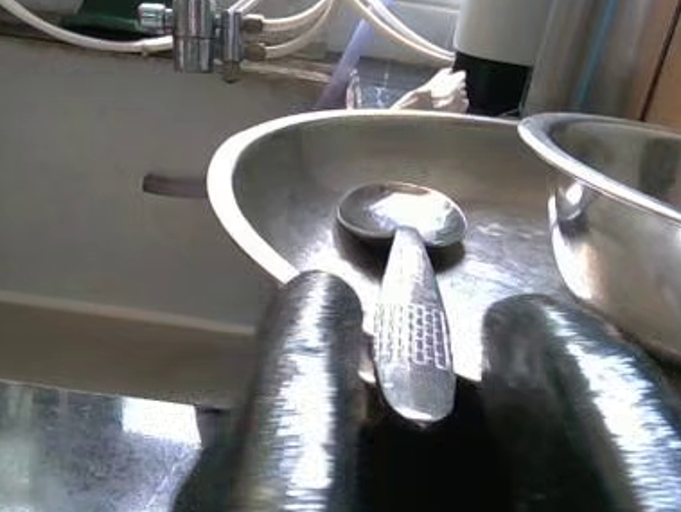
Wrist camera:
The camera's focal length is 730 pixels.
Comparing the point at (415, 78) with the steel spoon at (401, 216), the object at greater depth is the point at (415, 78).
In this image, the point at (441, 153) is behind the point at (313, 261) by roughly 2.3 inches.
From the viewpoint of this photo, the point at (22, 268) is 23.5 inches away.
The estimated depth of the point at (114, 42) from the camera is 20.0 inches.
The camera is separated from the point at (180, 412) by 5.5 inches.
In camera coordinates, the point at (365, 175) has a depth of 9.6 inches.
